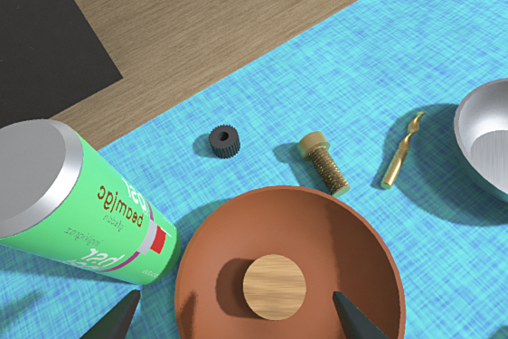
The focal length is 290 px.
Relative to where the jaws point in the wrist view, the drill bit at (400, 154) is 2.3 centimetres up.
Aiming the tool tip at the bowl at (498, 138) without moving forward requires 21.0 centimetres right and 3.4 centimetres up.
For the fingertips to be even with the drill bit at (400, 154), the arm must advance 12.8 centimetres.
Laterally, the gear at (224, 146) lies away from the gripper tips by 1.2 centimetres left.
